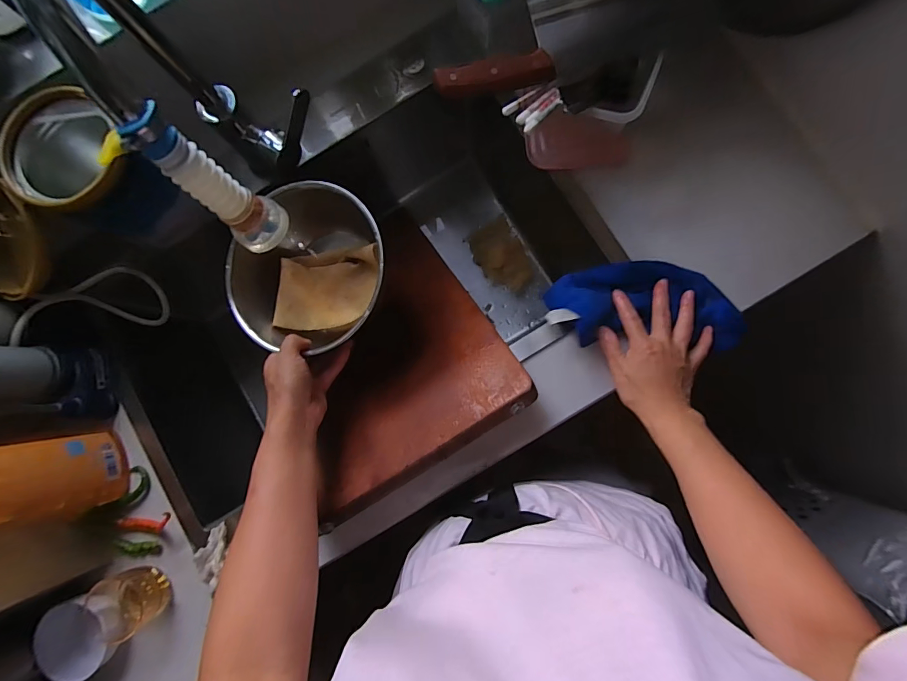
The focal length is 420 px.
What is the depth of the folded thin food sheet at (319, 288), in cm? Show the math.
Endpoints: (279, 286), (377, 286)
True size ≈ 11.9 cm
Apparent size = 377 - 279 = 98 px
Distance from the camera = focal length * true size / apparent size = 420 * 11.9 / 98 = 51.0 cm
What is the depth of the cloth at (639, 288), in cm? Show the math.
Endpoints: (544, 303), (738, 310)
True size ≈ 22.8 cm
Apparent size = sqrt((738 - 544)^2 + (310 - 303)^2) = 194 px
Distance from the camera = focal length * true size / apparent size = 420 * 22.8 / 194 = 49.4 cm
